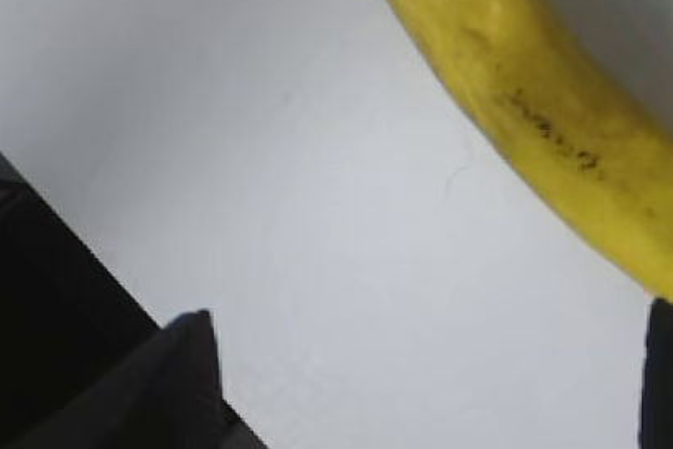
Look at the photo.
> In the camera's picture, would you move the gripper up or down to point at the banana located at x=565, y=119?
up
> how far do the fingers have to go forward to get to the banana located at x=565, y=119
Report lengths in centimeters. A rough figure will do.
8 cm
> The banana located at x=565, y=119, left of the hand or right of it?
right
